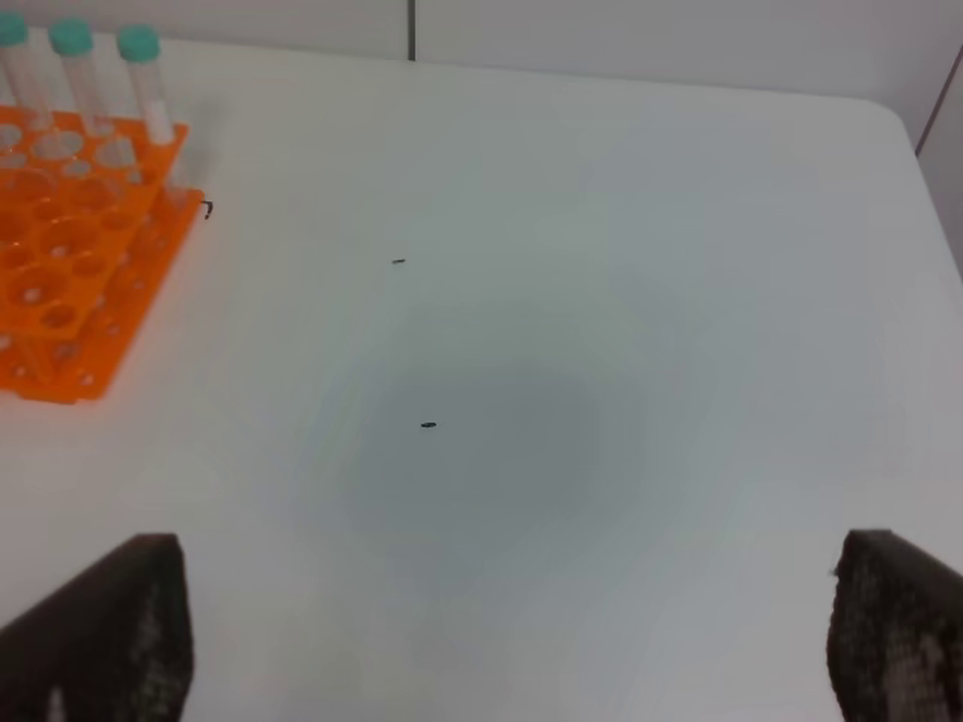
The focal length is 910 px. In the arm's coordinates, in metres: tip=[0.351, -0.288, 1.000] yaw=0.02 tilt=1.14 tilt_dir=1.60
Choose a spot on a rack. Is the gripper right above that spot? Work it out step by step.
Rack: at (68, 286)
Going straight down, the gripper lands: below the image
Offset right in the image ≈ -0.199 m
Offset up in the image ≈ 0.278 m
Image right, in the arm's axes = (cos(yaw), sin(yaw)) = (cos(0.02), sin(0.02)) = (1.000, 0.020)
Image up, in the arm's axes = (-sin(yaw), cos(yaw)) = (-0.020, 1.000)
Move = offset right * image right + offset up * image up = -0.199 * (1.000, 0.020) + 0.278 * (-0.020, 1.000) = (-0.205, 0.274) m
New position = tip + move = (0.351, -0.288) + (-0.205, 0.274) = (0.146, -0.014) m
Distance to move = sqrt((-0.205)^2 + 0.274^2) = 0.342 m
Lined up (within 0.02 m)? 0.342 >= 0.02, so no
